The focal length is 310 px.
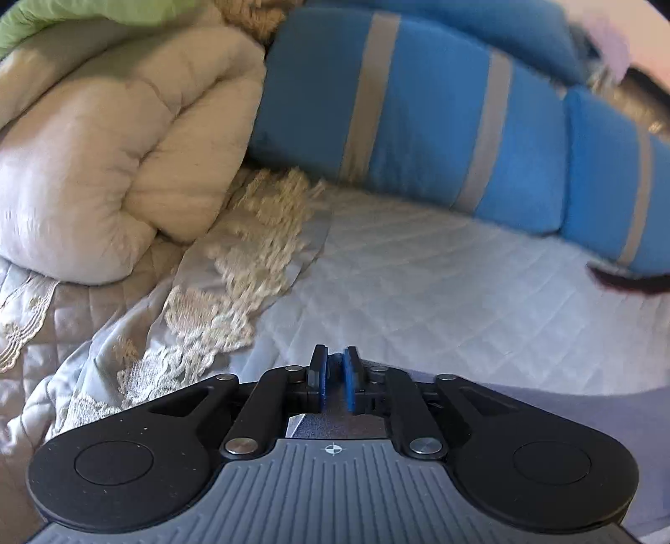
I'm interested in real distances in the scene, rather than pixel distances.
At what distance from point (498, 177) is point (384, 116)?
21.3 centimetres

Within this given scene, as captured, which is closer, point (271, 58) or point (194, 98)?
point (194, 98)

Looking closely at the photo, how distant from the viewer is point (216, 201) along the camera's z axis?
374mm

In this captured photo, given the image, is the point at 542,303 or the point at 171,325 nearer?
the point at 171,325

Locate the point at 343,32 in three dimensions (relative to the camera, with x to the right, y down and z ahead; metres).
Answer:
(0.019, -0.405, 0.386)

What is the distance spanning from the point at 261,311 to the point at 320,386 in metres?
0.193

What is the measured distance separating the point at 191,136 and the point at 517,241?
0.515 meters

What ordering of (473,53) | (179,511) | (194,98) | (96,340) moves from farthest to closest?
(473,53) → (194,98) → (96,340) → (179,511)

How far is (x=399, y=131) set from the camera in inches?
17.16

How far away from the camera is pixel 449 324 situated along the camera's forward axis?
11.92 inches

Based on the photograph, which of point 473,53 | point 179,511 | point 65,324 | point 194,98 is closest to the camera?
point 179,511

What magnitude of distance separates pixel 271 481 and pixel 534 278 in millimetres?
452

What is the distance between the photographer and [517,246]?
450 mm

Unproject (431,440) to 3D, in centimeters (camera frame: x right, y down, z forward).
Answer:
(2.3, 3.6, 6.2)

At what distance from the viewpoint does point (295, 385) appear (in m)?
0.097

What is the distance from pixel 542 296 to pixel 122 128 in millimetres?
522

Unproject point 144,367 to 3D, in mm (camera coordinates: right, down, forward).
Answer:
(-148, 67, 208)

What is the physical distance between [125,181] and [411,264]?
0.340 m

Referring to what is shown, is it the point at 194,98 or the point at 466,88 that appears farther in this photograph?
the point at 466,88

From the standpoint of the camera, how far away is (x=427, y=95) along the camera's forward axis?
1.340 feet

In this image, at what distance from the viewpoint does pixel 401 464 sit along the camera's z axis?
0.055 m

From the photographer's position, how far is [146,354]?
8.51 inches

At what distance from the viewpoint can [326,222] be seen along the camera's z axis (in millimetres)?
427
